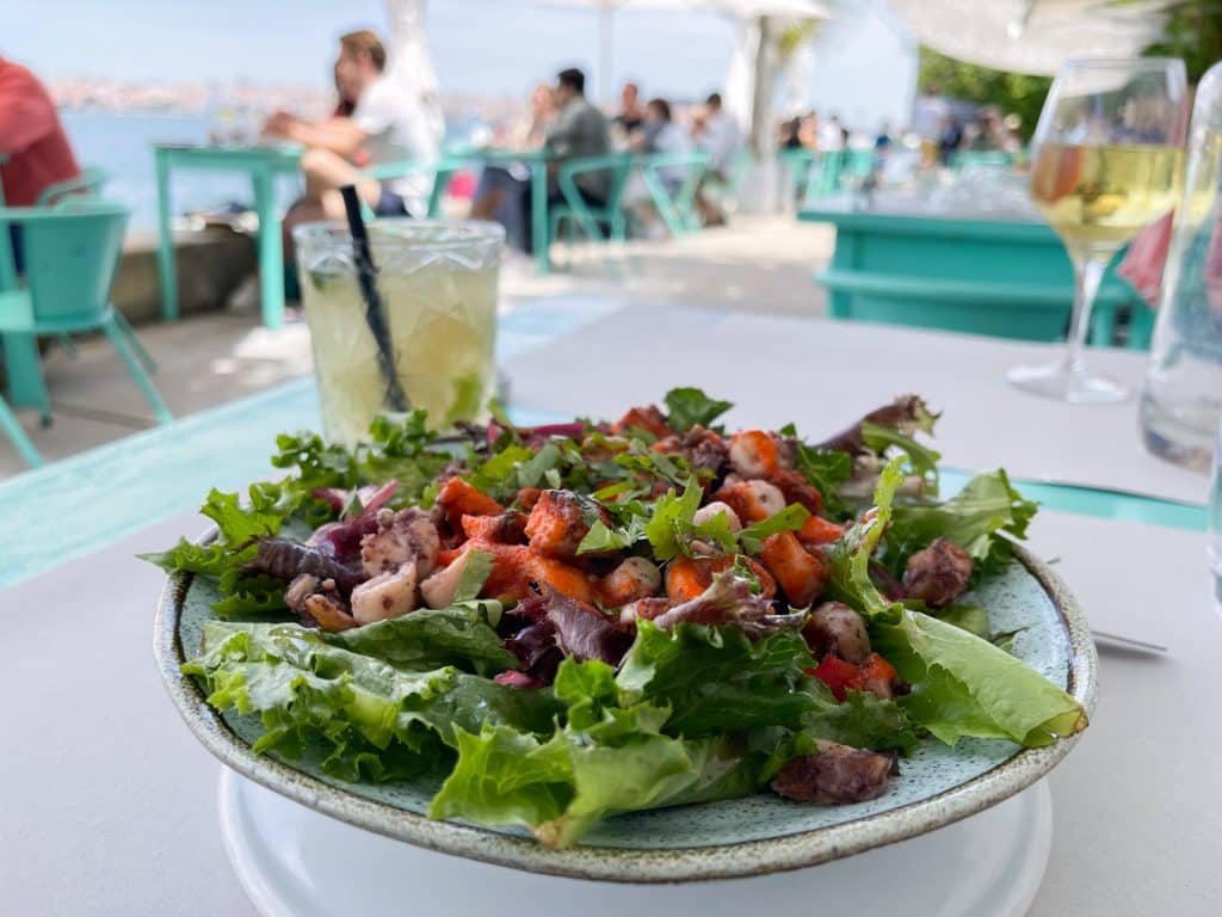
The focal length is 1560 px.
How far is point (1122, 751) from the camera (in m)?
0.494
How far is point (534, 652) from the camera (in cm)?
44.4
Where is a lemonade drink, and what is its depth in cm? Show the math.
Location: (415, 319)
Opposite edges: (350, 444), (440, 223)
Size in pixels = sqrt((440 - 350)^2 + (444 - 223)^2) = 239 px
Real size: about 10.8 cm
Distance = focal length * real size / size in pixels = 1560 * 10.8 / 239 = 70.5 cm
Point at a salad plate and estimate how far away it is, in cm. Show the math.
Location: (715, 818)
Opposite edges: (187, 722), (1088, 708)
Size in pixels = sqrt((1088 - 187)^2 + (722 - 708)^2) = 901 px
Real size: about 23.9 cm
Distance = focal length * real size / size in pixels = 1560 * 23.9 / 901 = 41.4 cm
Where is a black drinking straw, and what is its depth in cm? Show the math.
Location: (371, 297)
Opposite edges: (347, 185), (399, 410)
Size in pixels = sqrt((399 - 347)^2 + (410 - 185)^2) = 231 px
Real size: about 10.2 cm
Distance = focal length * real size / size in pixels = 1560 * 10.2 / 231 = 68.9 cm
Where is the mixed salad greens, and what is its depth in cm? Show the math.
Location: (616, 609)
Opposite edges: (147, 558), (1078, 705)
Size in pixels = sqrt((1078 - 147)^2 + (705 - 558)^2) = 943 px
Real size: about 27.4 cm
Distance = focal length * real size / size in pixels = 1560 * 27.4 / 943 = 45.3 cm
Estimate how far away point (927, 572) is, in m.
0.502
